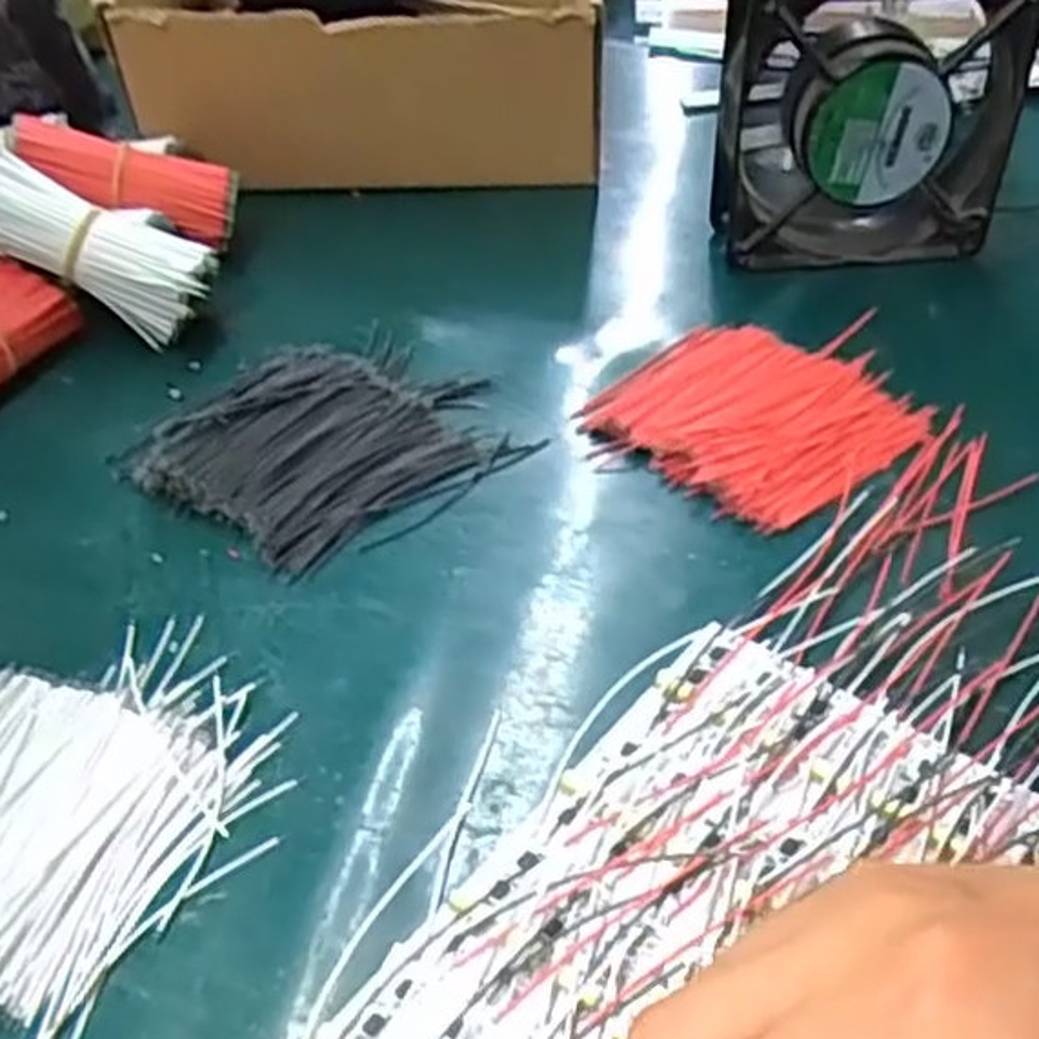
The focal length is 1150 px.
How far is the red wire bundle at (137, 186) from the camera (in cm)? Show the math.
Endpoints: (9, 132), (235, 212)
True size ≈ 10.2 cm
Size in pixels = √((235 - 9)² + (212 - 132)²) = 240 px
Distance from the camera = focal length · true size / size in pixels = 1150 · 10.2 / 240 = 48.9 cm
